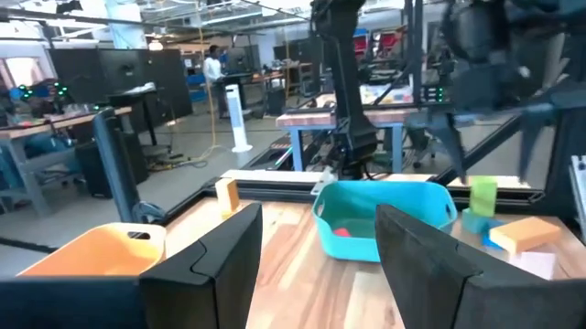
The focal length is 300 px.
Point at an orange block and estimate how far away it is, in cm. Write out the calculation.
Location: (529, 232)
Endpoints: (496, 243), (555, 225)
Apparent size = sqrt((555 - 496)**2 + (243 - 225)**2) = 62 px
Real size ~ 6.6 cm
Distance from the camera = focal length * real size / apparent size = 300 * 6.6 / 62 = 31.9 cm
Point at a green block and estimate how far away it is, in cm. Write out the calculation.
Location: (482, 188)
Endpoints: (482, 215), (484, 176)
Apparent size = sqrt((484 - 482)**2 + (215 - 176)**2) = 39 px
Real size ~ 6.5 cm
Distance from the camera = focal length * real size / apparent size = 300 * 6.5 / 39 = 50.0 cm
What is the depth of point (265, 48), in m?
4.797
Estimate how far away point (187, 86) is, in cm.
466.5
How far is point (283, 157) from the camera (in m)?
1.997
